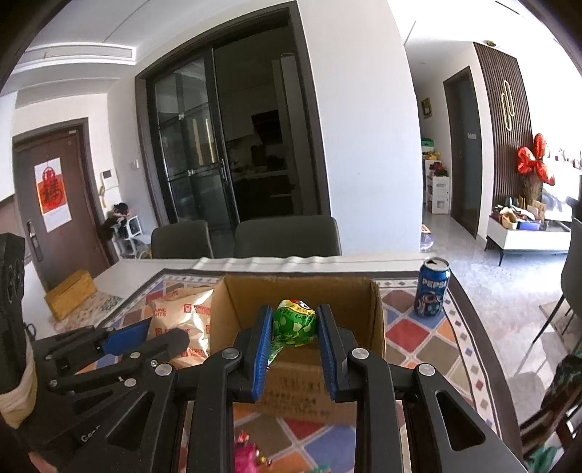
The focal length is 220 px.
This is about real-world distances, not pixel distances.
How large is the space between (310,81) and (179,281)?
1250mm

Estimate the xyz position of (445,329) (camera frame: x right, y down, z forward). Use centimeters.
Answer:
(28.5, 14.9, 33.4)

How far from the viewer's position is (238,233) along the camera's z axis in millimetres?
781

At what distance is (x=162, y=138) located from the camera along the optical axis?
1.545 m

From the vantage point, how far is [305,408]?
0.208 m

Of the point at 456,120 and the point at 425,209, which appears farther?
the point at 425,209

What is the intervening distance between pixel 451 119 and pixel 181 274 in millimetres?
3593

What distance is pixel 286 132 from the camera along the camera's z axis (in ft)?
4.785

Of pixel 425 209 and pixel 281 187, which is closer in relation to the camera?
pixel 281 187

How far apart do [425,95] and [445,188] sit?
176.7 centimetres

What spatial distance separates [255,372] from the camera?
0.069 meters

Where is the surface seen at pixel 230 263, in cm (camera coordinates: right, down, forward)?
(-21.2, 4.4, 73.3)

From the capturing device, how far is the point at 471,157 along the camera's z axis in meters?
2.075

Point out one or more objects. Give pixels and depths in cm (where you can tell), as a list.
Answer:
- green-wrapped lollipop (295,322): 10.7 cm
- blue Pepsi can (432,289): 34.5 cm
- bag (182,320): 14.9 cm
- yellow box (71,294)

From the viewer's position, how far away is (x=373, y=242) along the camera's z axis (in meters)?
1.403

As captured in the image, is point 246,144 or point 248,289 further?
point 246,144

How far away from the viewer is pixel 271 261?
70.4 cm

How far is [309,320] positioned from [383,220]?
1.356 metres
